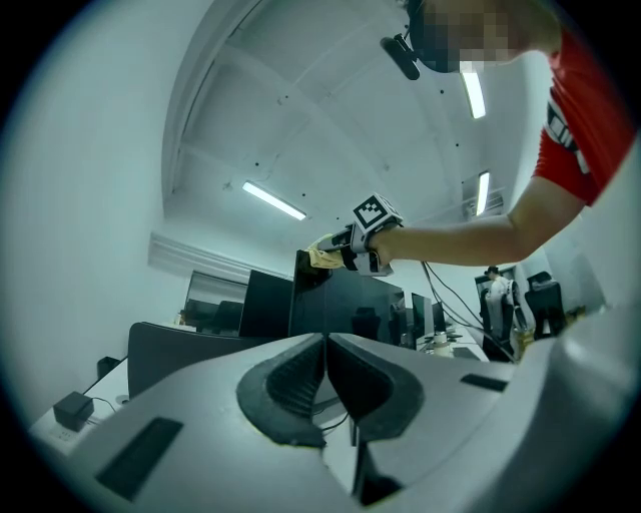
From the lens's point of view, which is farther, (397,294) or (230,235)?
(230,235)

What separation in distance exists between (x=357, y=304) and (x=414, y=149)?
2930mm

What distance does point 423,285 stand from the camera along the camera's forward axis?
11.964 ft

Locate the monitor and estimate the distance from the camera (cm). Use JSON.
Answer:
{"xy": [346, 301], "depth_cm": 41.7}

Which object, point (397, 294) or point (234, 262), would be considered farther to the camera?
point (234, 262)

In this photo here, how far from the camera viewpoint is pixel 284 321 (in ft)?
1.765

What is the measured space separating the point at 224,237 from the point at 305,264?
3.356 meters

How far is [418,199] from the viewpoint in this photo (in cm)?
300.3

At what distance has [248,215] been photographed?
11.028 feet

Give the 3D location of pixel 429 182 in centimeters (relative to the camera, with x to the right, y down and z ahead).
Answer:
(220.9, -151.2, 257.3)

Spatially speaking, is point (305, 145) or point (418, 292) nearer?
point (305, 145)

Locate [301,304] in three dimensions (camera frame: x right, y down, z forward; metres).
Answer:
(-0.045, 0.106, 0.319)

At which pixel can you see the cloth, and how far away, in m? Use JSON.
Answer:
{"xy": [327, 257], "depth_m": 0.367}

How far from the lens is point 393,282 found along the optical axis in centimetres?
419.8

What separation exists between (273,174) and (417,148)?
2612 millimetres

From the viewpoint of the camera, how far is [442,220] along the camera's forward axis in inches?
137.23

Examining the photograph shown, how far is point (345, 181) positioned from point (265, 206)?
181.4 cm

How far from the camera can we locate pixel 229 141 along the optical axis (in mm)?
1902

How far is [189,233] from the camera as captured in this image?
2.432 meters
